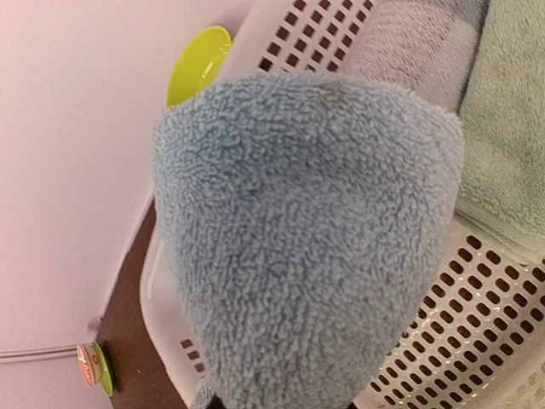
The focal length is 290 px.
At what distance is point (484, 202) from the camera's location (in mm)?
107

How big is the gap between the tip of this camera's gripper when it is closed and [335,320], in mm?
43

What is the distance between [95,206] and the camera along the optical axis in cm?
38.9

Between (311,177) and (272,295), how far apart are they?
0.03 meters

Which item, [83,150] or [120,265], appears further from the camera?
[120,265]

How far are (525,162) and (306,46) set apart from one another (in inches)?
5.26

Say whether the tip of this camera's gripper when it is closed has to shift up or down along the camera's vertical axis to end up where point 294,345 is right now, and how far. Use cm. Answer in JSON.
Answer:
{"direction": "up", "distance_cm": 2.3}

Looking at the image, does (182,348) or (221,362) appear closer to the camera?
(221,362)

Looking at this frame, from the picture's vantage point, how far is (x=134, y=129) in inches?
13.35

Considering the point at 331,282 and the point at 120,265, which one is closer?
the point at 331,282

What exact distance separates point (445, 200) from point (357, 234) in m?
0.03

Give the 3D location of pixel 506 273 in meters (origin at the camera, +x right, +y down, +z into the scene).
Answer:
(0.140, 0.043, 0.134)

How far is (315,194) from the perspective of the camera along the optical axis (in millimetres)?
69

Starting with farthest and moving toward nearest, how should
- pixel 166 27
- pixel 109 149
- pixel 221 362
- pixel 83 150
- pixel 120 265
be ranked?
pixel 120 265
pixel 109 149
pixel 83 150
pixel 166 27
pixel 221 362

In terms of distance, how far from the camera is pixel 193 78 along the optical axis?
0.30 meters

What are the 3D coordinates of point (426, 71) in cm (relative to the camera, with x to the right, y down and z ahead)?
(7.5, -6.6, 12.1)

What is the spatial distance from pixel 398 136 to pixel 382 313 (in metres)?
0.04

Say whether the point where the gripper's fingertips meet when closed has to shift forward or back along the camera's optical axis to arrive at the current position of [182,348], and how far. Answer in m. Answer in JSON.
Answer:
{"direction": "forward", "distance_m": 0.085}

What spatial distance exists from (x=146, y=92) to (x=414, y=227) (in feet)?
1.13

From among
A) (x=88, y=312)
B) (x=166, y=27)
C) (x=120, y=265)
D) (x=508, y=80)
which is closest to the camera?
(x=508, y=80)

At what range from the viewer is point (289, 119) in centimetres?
7.0

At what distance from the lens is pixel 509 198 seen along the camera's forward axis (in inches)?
3.82

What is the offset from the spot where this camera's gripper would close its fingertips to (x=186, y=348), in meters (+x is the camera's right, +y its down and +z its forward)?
(-0.066, 0.048, 0.087)

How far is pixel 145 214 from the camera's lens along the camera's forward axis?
43.4cm

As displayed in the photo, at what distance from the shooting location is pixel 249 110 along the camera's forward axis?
7.1 cm

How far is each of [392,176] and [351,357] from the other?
0.04 metres

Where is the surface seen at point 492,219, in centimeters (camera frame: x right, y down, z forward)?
(9.6, 0.7, 10.4)
